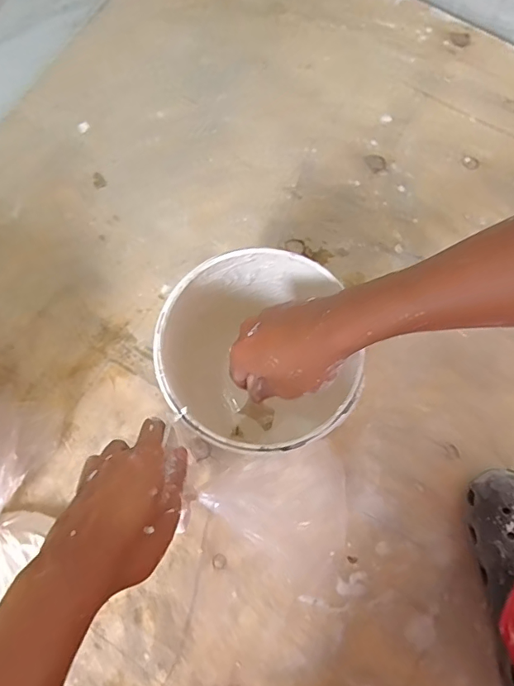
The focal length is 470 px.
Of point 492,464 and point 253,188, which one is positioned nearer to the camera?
point 492,464

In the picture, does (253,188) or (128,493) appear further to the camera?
(253,188)

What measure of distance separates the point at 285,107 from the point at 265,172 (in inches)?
4.23

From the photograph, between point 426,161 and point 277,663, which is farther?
point 426,161

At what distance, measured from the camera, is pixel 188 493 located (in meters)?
0.441

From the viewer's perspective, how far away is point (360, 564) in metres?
0.533

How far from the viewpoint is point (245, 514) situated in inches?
16.96

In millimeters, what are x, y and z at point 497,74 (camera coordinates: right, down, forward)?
(345, -385, 672)

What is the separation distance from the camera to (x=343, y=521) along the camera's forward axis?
542 millimetres

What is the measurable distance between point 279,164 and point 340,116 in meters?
0.118

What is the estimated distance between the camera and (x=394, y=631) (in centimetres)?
51.5

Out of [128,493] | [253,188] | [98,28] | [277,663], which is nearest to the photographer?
[128,493]

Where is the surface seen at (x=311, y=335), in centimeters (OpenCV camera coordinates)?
(4.2, -0.5, 35.5)

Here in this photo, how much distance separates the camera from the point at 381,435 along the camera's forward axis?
1.861 ft

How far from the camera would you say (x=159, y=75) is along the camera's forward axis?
0.676 meters

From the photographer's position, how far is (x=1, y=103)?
762 mm

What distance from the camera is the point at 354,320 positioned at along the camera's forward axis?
33.5 cm

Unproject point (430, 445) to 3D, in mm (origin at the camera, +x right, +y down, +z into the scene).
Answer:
(211, 124, 567)

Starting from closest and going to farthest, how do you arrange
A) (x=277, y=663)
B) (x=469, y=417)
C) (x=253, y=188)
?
(x=277, y=663), (x=469, y=417), (x=253, y=188)

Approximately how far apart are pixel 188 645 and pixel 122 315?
1.279 feet

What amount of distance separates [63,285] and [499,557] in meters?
0.602

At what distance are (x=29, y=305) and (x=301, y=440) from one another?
0.417m

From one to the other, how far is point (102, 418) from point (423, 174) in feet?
1.745
